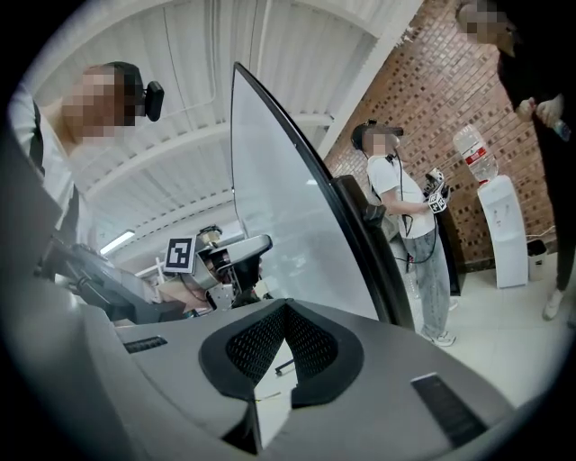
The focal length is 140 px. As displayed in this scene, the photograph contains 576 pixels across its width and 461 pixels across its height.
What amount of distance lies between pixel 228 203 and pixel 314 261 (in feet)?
12.10

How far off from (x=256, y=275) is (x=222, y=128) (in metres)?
2.19

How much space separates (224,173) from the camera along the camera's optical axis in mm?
2535

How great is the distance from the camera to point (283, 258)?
483 millimetres

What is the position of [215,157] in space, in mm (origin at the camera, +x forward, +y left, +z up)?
(2055, 1279, 1292)

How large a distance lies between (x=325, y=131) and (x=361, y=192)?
291.3 centimetres

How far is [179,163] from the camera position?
1.75 m

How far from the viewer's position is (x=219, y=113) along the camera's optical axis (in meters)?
1.40

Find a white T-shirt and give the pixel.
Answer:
(417, 223)

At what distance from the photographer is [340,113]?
5.810 ft

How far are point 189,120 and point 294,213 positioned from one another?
2.17m

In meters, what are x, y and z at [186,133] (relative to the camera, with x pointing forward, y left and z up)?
(1.400, 1.428, 1.363)

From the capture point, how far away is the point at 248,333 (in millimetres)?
65

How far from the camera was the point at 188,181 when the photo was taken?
220.8 cm

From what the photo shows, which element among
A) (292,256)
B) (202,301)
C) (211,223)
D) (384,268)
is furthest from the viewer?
(211,223)

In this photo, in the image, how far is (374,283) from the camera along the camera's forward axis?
5.90 inches

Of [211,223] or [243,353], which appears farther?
[211,223]

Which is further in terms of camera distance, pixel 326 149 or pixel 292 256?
pixel 326 149
